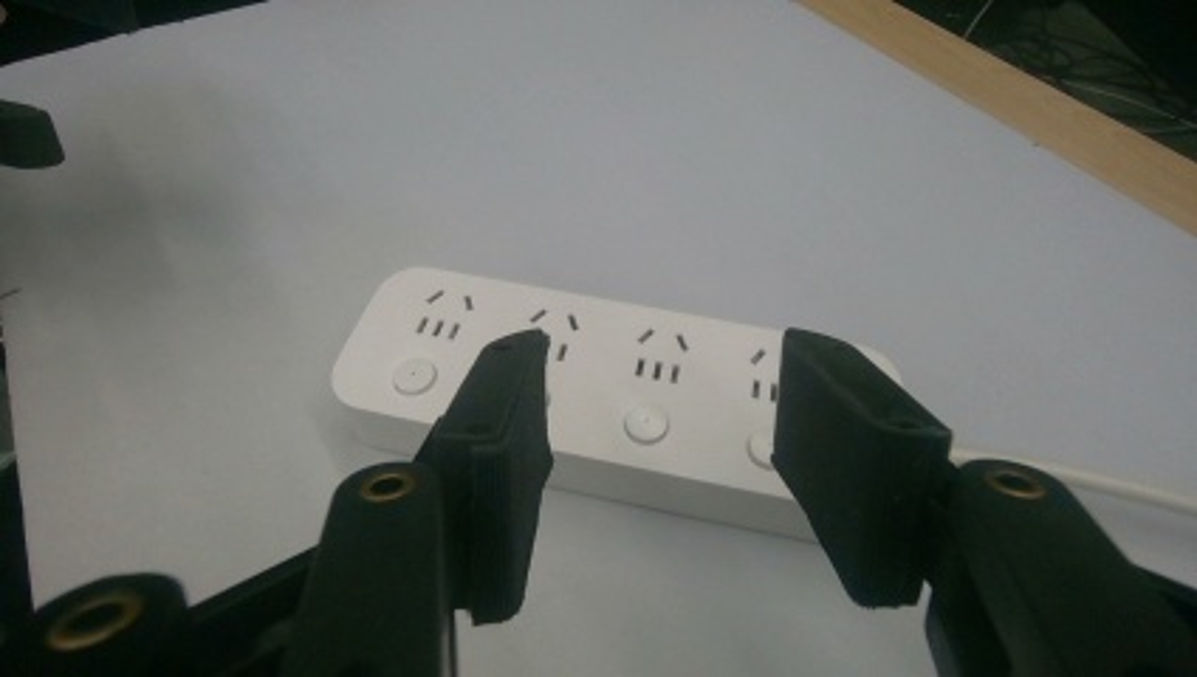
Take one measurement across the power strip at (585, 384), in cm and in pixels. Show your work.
Actual size ≈ 7.2 cm
Endpoints: (566, 490), (600, 301)
Size in pixels = √((600 - 566)² + (490 - 301)²) = 192 px
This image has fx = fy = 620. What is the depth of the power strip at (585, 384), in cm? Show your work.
Distance from the camera = focal length · actual size / size in pixels = 620 · 7.2 / 192 = 23.2 cm
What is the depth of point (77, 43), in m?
0.402
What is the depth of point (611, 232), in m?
0.306
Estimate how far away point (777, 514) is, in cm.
20.4
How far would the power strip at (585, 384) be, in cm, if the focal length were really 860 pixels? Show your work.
Distance from the camera = focal length · actual size / size in pixels = 860 · 7.2 / 192 = 32.2 cm
